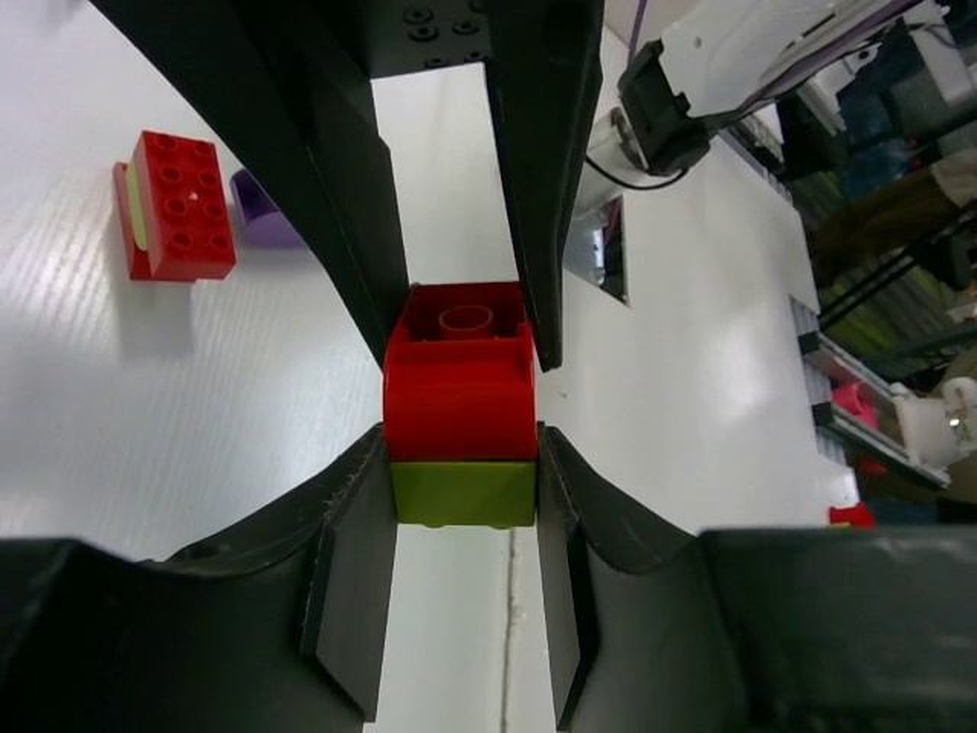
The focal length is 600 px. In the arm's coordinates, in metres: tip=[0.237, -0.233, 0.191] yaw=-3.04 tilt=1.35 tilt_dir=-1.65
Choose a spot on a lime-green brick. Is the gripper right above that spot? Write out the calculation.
Lime-green brick: pixel (438, 495)
Spot straight below the gripper: (239, 536)
Offset right in the picture ≈ -0.012 m, after correcting for the viewing angle (in raw pixels, the point is right of the landing spot)
Offset up in the picture ≈ -0.017 m, after correcting for the viewing angle (in raw pixels, the point is above the landing spot)
Picture right, in the arm's axes = (cos(yaw), sin(yaw)) = (cos(-3.04), sin(-3.04)) = (-0.995, -0.101)
Picture up, in the arm's axes = (-sin(yaw), cos(yaw)) = (0.101, -0.995)
Move = offset right × picture right + offset up × picture up = -0.012 × (-0.995, -0.101) + (-0.017) × (0.101, -0.995) = (0.010, 0.018) m
New position = tip + move = (0.237, -0.233) + (0.010, 0.018) = (0.247, -0.215) m
Distance to move = √(0.010² + 0.018²) = 0.021 m
Lined up (within 0.02 m)? 0.021 ≥ 0.02, so no
